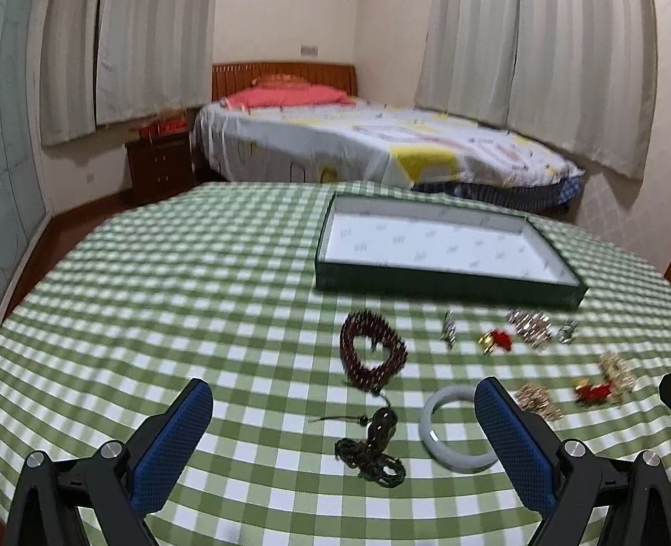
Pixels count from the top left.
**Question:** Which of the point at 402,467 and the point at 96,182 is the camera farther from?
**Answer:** The point at 96,182.

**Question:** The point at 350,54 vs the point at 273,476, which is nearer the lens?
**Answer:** The point at 273,476.

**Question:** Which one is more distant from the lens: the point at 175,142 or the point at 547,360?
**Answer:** The point at 175,142.

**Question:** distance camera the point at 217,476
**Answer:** 163 mm.

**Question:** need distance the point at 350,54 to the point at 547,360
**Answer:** 3235 mm.

